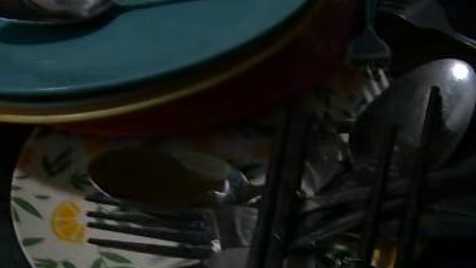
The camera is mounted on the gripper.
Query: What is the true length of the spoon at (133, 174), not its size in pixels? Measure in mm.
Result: 68 mm.
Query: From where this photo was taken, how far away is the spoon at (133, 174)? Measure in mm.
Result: 217 mm.
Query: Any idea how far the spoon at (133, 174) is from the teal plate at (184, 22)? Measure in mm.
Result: 78 mm.
